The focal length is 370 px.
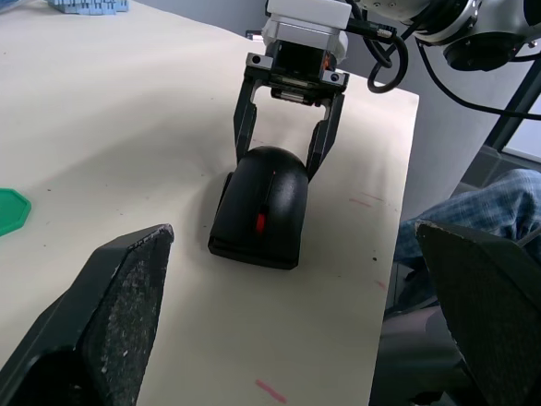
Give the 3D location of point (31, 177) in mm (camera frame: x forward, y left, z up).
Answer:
(247, 167, 18)

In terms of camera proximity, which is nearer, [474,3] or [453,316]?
[453,316]

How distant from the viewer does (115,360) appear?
6.4 cm

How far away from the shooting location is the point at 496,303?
7.1cm

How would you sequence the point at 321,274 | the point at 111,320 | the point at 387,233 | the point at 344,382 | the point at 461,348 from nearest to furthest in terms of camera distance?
the point at 111,320 < the point at 461,348 < the point at 344,382 < the point at 321,274 < the point at 387,233

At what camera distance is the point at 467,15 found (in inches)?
12.61

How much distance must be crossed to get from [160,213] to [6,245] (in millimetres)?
90

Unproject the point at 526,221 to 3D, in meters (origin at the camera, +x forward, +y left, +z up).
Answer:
(0.754, -0.526, -0.039)

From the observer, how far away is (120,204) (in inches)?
9.73

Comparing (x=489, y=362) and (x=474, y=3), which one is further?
(x=474, y=3)

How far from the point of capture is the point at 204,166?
31.0 centimetres

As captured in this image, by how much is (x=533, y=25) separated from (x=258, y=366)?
360 mm

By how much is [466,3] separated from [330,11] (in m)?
0.16

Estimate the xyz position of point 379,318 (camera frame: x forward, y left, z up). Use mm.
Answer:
(224, -67, -71)

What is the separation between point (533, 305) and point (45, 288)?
0.652 feet

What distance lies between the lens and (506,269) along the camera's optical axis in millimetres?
70

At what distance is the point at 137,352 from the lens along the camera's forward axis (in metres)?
0.07

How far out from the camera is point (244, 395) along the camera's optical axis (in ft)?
0.54

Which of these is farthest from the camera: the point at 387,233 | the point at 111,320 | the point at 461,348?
the point at 387,233

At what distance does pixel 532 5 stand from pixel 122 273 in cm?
39.5

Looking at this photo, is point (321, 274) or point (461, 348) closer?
point (461, 348)

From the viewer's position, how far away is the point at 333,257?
259 millimetres

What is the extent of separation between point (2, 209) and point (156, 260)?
180 millimetres
